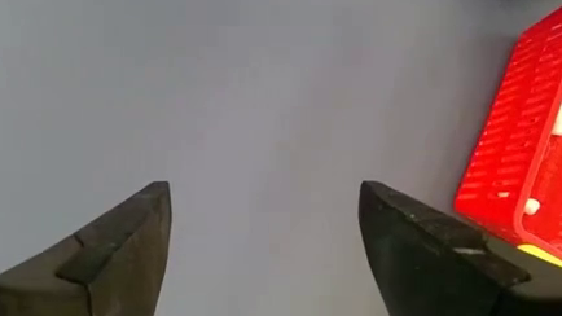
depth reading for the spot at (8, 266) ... 18 centimeters
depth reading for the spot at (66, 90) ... 20 centimeters
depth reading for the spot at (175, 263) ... 21 centimeters
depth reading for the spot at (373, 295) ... 24 centimeters
